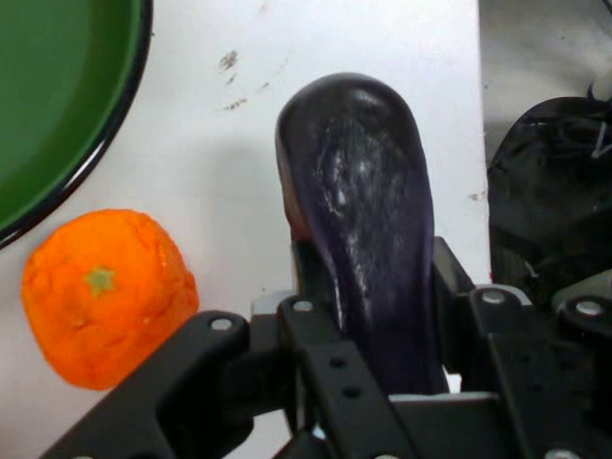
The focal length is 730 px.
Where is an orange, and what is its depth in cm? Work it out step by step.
Pixel: (107, 296)
Edge pixels: (40, 349), (168, 234)
Span in pixels = sqrt((168 - 40)^2 + (349 - 234)^2) = 172 px
Physical span ≈ 5.8 cm
Distance from the camera = focal length * physical span / span in pixels = 730 * 5.8 / 172 = 24.6 cm
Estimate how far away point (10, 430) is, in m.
0.271
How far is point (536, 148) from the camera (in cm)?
74.6
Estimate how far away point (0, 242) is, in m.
0.260
